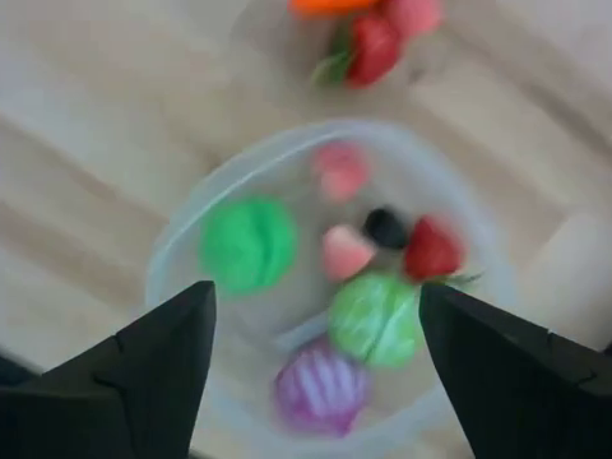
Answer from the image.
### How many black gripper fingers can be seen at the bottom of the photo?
Two

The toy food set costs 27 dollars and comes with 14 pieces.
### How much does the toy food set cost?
27 dollars

### Please tell me the depth of the red strawberry at column 366, row 51 as seen from the camera. In m, please. Leave out the unit.
0.194

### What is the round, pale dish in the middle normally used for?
It is used for holding or serving food.

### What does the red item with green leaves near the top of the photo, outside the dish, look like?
A strawberry

